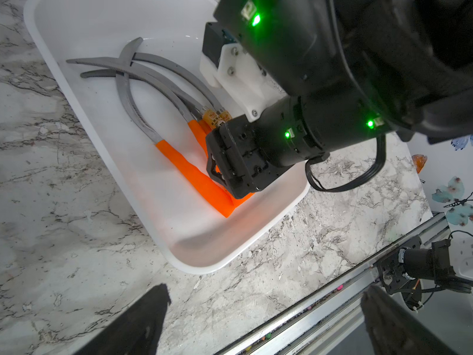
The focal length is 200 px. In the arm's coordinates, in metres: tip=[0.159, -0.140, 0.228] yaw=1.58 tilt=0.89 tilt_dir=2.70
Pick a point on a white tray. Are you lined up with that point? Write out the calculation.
White tray: pixel (77, 28)
Spot straight below the gripper: (199, 267)
Error right in the image ≈ -0.173 m
Error up in the image ≈ 0.281 m
Image right, in the arm's axes = (cos(yaw), sin(yaw)) = (cos(1.58), sin(1.58)) = (-0.009, 1.000)
Image up, in the arm's axes = (-sin(yaw), cos(yaw)) = (-1.000, -0.009)
Move = error right × image right + error up × image up = -0.173 × (-0.009, 1.000) + 0.281 × (-1.000, -0.009) = (-0.279, -0.176) m
New position = tip + move = (0.159, -0.140) + (-0.279, -0.176) = (-0.120, -0.316) m
Length of the move = √((-0.279)² + (-0.176)²) = 0.330 m
Lined up (within 0.02 m)? 0.330 ≥ 0.02, so no
